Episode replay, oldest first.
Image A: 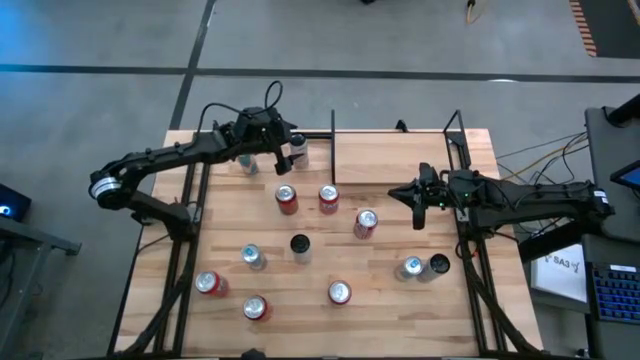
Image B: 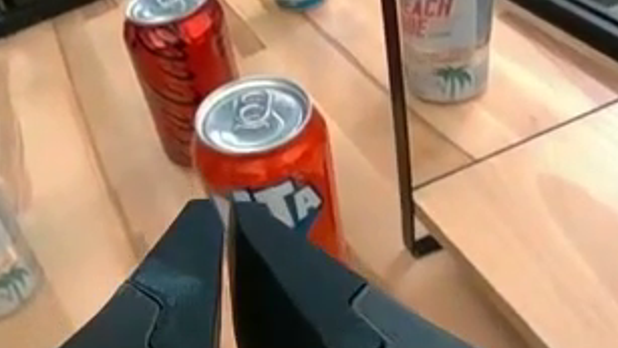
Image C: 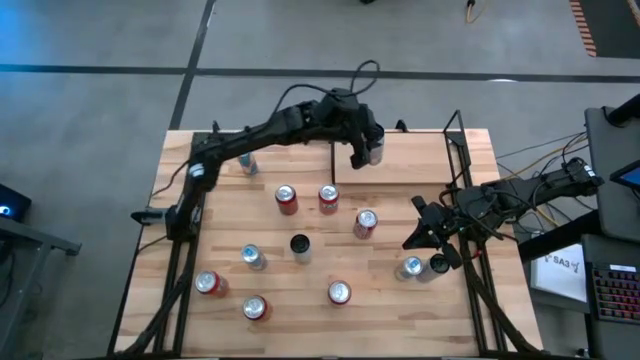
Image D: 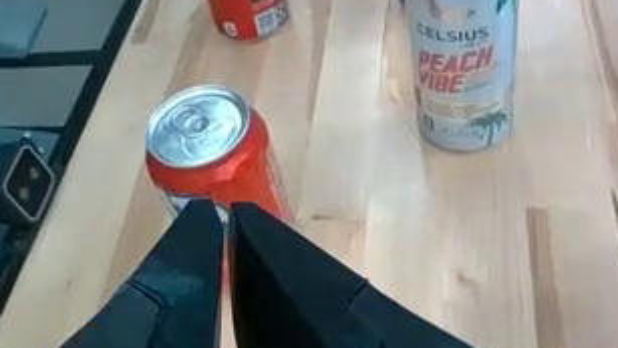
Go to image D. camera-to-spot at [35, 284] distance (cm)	42.7
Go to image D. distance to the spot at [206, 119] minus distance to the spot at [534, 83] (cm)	-13.8
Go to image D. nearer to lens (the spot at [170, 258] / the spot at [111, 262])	spot at [170, 258]
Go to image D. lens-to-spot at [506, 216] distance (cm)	40.6
